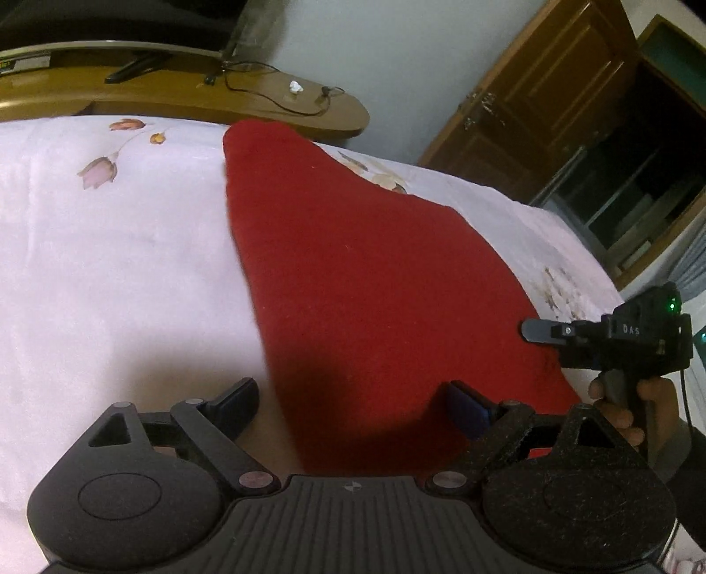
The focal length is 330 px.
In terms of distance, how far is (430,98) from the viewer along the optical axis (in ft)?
3.71

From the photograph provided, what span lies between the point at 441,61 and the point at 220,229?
4.034ft

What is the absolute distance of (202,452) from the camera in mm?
70

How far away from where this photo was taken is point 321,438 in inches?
5.29

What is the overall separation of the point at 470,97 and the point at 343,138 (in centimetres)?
75.4

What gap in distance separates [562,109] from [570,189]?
1935 millimetres

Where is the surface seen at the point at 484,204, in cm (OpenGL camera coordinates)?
(25.7, 20.1, -60.1)

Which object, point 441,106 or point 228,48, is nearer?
point 228,48

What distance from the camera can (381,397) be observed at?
5.83 inches

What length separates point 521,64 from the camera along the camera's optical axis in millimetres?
938

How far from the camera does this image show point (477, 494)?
60 mm

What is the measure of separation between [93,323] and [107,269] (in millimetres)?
35

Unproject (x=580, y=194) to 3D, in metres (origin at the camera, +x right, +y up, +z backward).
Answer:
(2.264, 1.128, -2.641)

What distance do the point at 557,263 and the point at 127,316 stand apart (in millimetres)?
759

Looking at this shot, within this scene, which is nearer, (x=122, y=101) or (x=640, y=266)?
(x=122, y=101)

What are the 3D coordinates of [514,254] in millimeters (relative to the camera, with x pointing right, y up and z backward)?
(277, 92, -525)

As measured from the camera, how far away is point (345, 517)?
52 mm

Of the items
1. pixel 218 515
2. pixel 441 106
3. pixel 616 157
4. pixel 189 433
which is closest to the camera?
pixel 218 515

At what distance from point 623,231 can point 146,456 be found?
3.68 m

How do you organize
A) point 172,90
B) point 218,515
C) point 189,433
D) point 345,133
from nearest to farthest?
1. point 218,515
2. point 189,433
3. point 172,90
4. point 345,133

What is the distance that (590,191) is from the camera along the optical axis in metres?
2.56

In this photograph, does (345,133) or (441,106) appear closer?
(345,133)

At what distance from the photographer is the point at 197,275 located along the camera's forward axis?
17.8 cm
